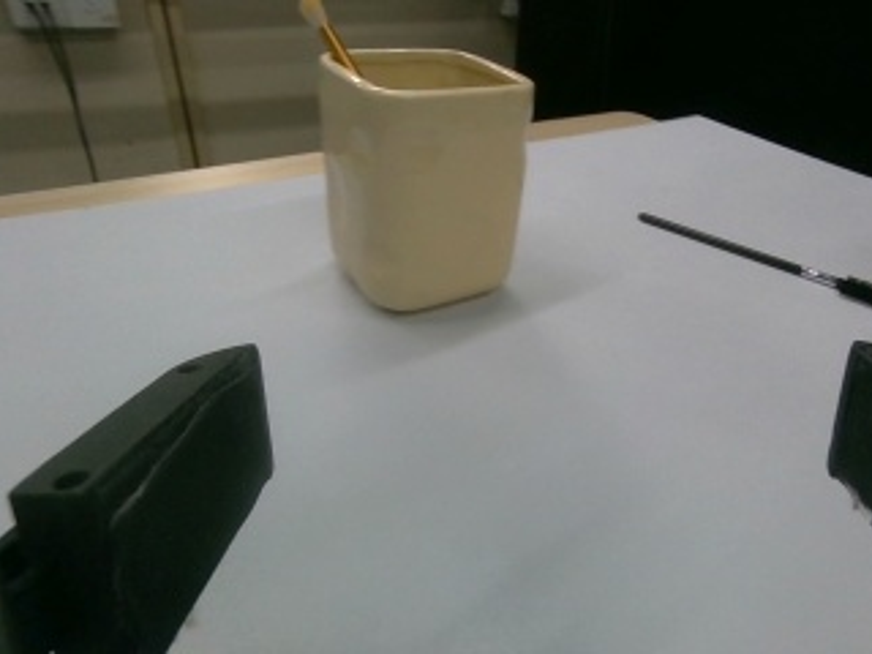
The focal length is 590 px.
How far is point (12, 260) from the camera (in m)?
0.311
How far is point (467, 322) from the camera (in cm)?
30.1
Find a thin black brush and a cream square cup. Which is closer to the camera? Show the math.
Thin black brush: at (761, 260), depth: about 38.4 cm
Cream square cup: at (423, 178), depth: about 25.4 cm
Compare the depths: 25.4 < 38.4
Closer: cream square cup
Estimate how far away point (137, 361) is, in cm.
25.6
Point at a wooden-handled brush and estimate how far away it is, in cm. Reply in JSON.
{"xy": [325, 36], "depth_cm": 27.1}
